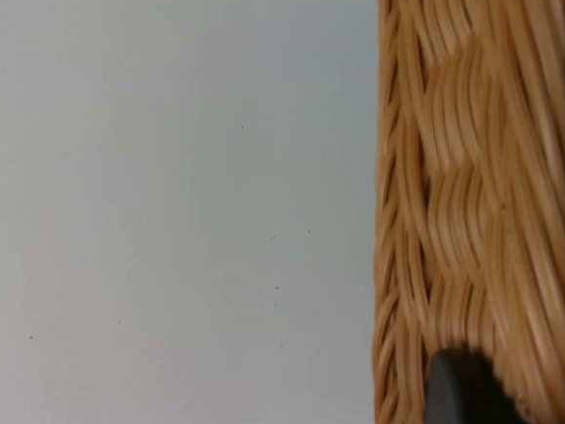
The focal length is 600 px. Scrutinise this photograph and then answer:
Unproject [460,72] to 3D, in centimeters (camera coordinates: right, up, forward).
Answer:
(3.4, 2.6, 11.5)

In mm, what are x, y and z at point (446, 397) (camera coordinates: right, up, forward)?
(28, -31, 102)

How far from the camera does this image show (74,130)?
267 mm

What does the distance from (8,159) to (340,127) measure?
0.161 metres

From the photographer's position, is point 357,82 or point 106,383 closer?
point 106,383

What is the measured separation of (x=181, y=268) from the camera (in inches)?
10.99

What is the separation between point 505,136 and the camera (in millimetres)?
100

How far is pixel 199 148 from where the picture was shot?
286mm

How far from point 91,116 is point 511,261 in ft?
0.718

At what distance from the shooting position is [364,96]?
0.324 metres

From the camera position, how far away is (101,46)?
274 mm

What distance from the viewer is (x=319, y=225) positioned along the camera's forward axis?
30.8 centimetres

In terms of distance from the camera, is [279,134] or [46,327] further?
[279,134]

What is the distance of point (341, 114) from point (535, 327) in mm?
237

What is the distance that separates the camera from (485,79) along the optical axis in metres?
0.107

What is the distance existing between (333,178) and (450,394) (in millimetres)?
218

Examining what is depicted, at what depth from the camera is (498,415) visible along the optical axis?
9.0 cm

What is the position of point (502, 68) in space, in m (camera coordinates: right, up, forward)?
(0.036, 0.024, 0.100)

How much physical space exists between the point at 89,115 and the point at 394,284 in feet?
0.603

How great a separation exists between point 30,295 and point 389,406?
0.178 metres
